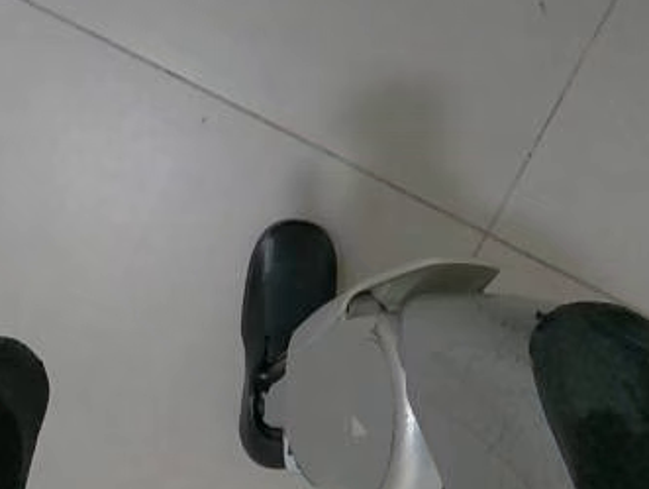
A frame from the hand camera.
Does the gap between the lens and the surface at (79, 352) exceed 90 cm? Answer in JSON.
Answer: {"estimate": false}
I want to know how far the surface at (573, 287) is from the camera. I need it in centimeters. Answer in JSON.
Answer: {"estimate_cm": 65.2}
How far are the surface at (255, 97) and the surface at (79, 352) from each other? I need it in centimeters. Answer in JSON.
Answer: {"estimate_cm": 24.1}
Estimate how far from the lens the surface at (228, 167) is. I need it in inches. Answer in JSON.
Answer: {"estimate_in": 23.6}
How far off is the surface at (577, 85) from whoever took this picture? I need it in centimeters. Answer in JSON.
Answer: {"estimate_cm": 62.8}
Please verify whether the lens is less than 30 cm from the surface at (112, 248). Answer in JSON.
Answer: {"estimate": false}
